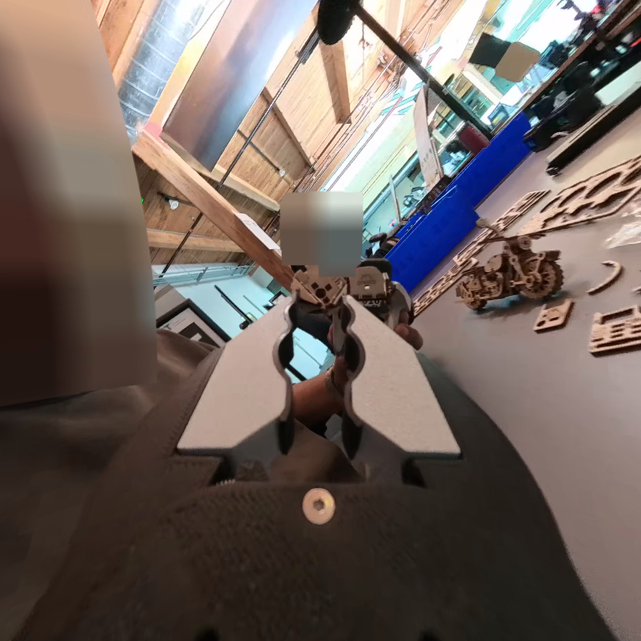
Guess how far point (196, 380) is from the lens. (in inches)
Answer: 3.2
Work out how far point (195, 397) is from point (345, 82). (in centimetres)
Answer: 589.1
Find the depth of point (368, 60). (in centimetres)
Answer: 465.1
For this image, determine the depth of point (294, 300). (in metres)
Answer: 0.125
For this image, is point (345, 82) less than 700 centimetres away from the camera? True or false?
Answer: True.
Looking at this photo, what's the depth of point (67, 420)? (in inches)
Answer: 8.8
